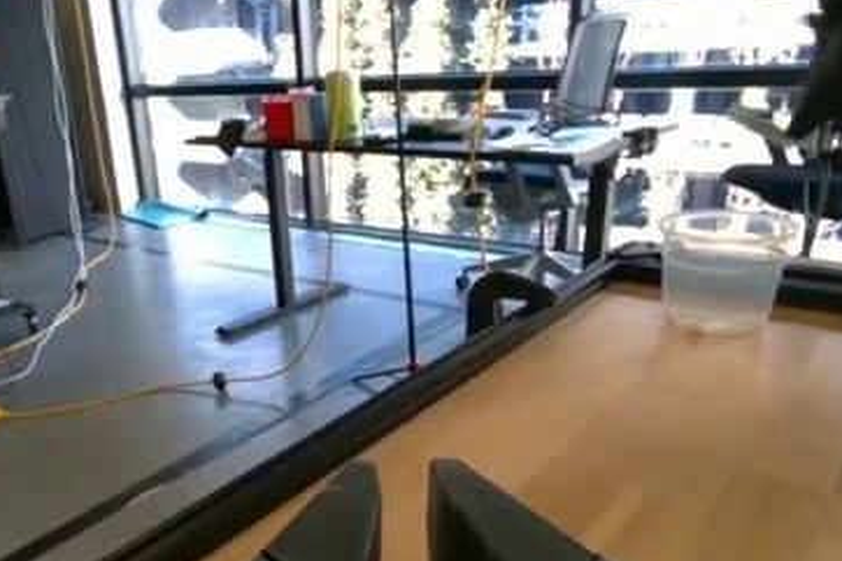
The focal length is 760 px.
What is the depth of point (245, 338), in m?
2.951
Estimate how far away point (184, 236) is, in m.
4.400
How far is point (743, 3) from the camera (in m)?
2.564
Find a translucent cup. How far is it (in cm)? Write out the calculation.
Location: (722, 245)
Edges: (726, 212), (726, 334)
Size in the image = 334 - 212 = 122 px
Real size ≈ 10.3 cm
Depth = focal length · real size / size in the image = 760 · 10.3 / 122 = 64.2 cm
